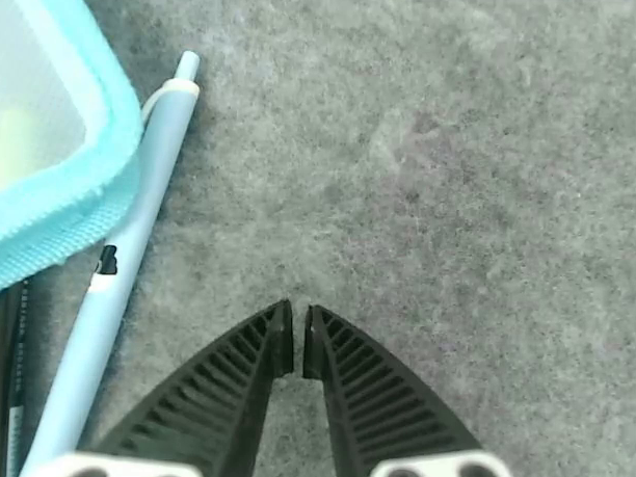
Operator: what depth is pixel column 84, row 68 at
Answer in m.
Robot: It's about 0.121m away.
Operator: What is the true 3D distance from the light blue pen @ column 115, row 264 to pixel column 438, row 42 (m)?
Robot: I get 0.126m.
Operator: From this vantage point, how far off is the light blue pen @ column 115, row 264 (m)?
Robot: Approximately 0.133m.
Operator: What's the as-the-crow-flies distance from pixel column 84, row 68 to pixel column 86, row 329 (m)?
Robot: My estimate is 0.069m.
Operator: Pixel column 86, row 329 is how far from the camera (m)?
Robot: Its depth is about 0.130m.
